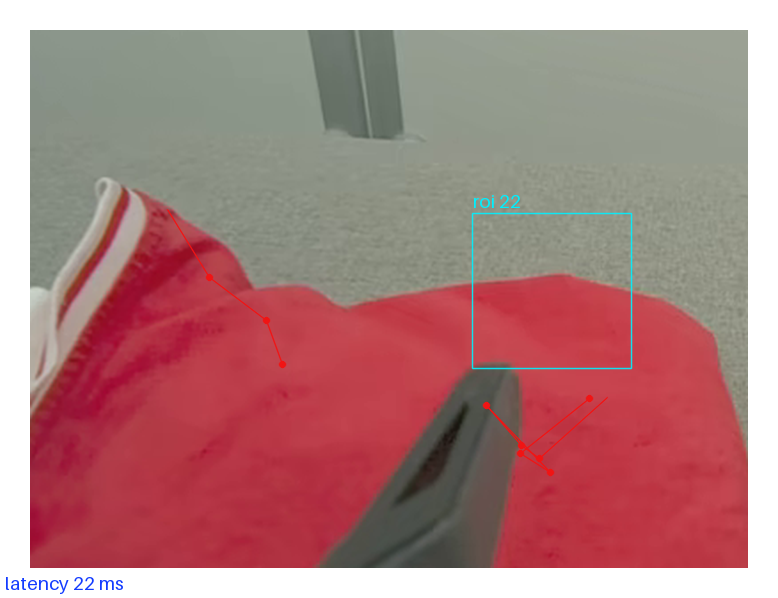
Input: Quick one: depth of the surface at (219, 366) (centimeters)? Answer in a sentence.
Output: It's roughly 25.3 cm from the lens.
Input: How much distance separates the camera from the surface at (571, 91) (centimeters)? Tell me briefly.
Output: Somewhere near 79.6 cm.
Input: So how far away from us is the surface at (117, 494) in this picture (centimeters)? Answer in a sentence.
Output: I'd say 22.4 cm.
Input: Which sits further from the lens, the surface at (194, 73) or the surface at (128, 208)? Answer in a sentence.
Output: The surface at (194, 73) is farther.
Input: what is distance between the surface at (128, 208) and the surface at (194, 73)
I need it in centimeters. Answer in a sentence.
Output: I'd say 64.0 cm.
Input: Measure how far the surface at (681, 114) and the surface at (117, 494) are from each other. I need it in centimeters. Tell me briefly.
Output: Around 67.6 cm, point to point.
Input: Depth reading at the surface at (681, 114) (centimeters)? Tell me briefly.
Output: Around 77.7 cm.
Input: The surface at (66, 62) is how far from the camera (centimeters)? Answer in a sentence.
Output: It's 92.4 cm away.
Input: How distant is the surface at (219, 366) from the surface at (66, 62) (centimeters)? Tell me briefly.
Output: Best guess: 75.1 cm.
